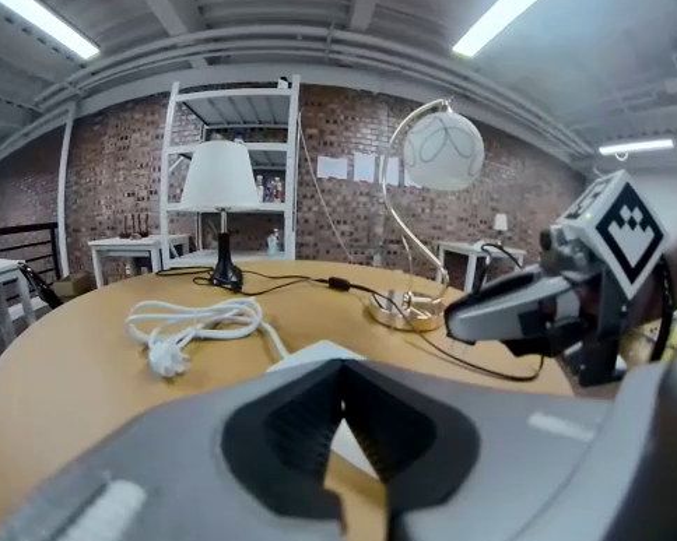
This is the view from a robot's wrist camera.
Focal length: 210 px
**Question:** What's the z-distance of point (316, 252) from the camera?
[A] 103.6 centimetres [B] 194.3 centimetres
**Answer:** B

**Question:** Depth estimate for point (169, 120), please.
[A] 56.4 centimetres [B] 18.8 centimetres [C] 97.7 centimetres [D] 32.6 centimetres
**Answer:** C

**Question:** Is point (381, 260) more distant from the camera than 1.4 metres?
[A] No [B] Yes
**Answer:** B

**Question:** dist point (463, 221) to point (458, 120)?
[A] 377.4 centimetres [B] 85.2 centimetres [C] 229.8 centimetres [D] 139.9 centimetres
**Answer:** C

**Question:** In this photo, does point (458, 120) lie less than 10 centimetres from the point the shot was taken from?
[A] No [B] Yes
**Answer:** A

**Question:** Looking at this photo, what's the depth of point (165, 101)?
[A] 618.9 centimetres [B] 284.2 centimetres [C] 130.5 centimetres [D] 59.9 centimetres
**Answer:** C

